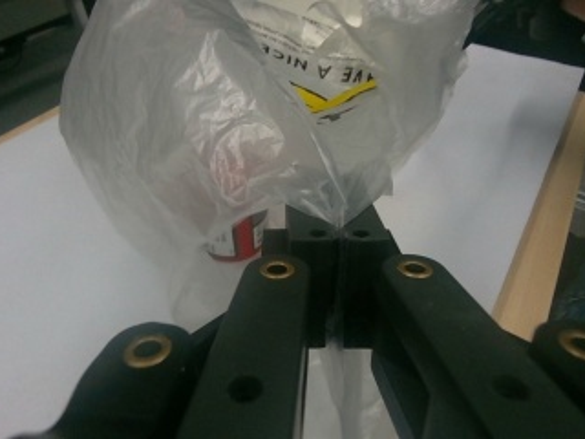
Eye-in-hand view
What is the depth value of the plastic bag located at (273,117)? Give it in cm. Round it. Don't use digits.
Twelve centimetres.
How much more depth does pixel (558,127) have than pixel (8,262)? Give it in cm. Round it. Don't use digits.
Fifteen centimetres.
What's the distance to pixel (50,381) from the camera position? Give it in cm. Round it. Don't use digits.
Twenty-seven centimetres.
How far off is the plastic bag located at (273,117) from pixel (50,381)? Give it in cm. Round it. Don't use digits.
Twenty-six centimetres.
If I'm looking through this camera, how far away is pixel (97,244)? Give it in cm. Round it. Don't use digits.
Thirty-five centimetres.
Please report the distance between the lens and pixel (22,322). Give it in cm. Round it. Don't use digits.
Twenty-nine centimetres.
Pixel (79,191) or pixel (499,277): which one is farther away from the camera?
Pixel (79,191).
